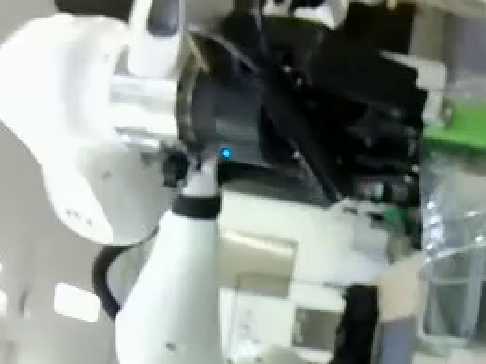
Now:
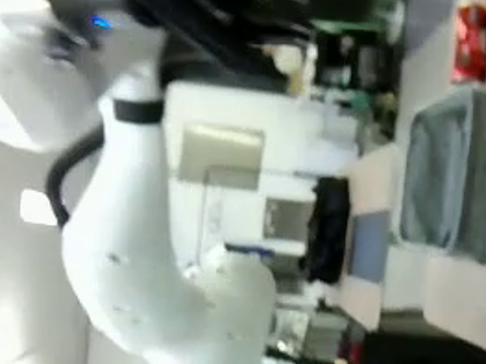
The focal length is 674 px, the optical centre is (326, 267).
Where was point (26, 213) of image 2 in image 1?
[60, 305]
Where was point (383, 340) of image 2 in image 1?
out of view
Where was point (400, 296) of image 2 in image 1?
out of view
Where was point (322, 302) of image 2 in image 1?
out of view
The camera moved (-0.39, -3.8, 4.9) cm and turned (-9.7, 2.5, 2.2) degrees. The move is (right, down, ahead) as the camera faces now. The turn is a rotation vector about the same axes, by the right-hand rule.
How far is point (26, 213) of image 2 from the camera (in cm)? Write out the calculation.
Same point in image 1: (60, 305)
Lens distortion: too large to triangulate
Estimated depth ≈ 449.4 cm
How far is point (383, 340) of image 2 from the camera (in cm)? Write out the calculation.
Same point in image 1: out of view, so can't triangulate
Estimated depth ≈ 212.8 cm
